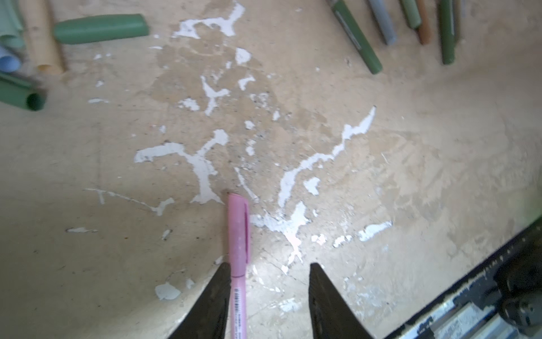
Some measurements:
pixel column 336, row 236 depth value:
17.8 cm
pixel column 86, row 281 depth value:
13.1 cm
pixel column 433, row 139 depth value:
21.8 cm
